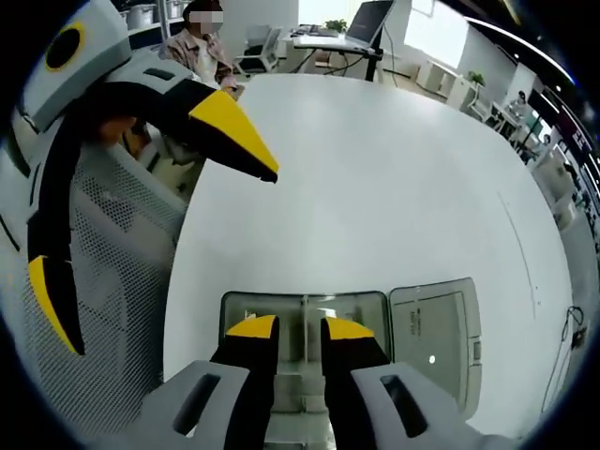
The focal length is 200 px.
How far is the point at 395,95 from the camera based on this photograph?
1.437 feet

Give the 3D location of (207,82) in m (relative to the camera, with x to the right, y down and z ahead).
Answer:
(-0.479, -0.760, 0.729)

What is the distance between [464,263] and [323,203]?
20.0 cm

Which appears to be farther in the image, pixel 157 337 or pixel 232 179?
pixel 232 179

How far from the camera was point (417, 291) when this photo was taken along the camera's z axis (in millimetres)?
138

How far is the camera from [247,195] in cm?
22.6

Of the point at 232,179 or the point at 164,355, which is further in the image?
the point at 232,179

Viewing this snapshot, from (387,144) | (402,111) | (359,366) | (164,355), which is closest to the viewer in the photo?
(359,366)

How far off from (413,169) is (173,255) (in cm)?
35.8

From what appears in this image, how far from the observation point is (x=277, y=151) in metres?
0.267

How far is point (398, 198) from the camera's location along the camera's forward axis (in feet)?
0.760

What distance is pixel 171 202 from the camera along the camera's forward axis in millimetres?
201

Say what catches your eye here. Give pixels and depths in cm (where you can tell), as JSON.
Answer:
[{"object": "lid", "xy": [436, 323], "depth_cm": 13.0}, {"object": "thin clear divider", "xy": [305, 314]}]

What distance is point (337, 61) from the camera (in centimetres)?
233.3

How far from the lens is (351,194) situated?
0.756 feet

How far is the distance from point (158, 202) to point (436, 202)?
1.178 ft

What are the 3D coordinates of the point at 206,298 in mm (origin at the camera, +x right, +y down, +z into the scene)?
(-89, 66, 165)

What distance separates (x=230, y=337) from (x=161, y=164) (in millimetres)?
1689
